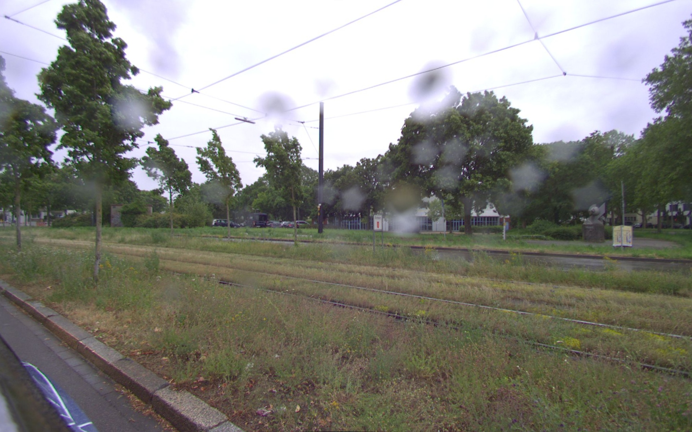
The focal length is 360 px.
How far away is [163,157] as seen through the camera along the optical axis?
79.1 ft

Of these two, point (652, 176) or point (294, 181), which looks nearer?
point (294, 181)

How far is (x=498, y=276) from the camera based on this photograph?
369 inches

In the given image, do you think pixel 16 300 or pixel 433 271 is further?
pixel 433 271

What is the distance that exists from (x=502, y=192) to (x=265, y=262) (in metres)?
20.2

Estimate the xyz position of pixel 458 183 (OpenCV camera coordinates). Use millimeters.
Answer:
(9014, -2302, 27373)

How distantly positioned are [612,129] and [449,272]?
242ft

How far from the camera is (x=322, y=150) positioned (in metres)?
31.0

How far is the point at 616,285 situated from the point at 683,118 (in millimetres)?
33756

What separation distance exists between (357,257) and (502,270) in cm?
511

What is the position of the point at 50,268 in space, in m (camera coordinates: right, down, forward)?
(-7.03, 1.25, 8.72)

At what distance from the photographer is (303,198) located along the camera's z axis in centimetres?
1779

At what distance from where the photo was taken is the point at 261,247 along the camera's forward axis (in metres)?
16.8

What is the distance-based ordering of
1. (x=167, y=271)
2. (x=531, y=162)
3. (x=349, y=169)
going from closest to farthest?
(x=167, y=271), (x=531, y=162), (x=349, y=169)

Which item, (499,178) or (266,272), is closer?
(266,272)

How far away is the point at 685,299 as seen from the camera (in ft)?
20.8

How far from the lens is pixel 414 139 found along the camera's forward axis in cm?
2962

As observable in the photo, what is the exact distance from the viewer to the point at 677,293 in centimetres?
707

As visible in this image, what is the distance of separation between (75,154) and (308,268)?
6257mm

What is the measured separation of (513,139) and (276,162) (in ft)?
63.6

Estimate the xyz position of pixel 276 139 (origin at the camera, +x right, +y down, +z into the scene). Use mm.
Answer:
(-3108, -3572, 17437)

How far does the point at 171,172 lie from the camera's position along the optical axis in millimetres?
24118

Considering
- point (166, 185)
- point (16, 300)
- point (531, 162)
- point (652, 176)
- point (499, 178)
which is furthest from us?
point (652, 176)
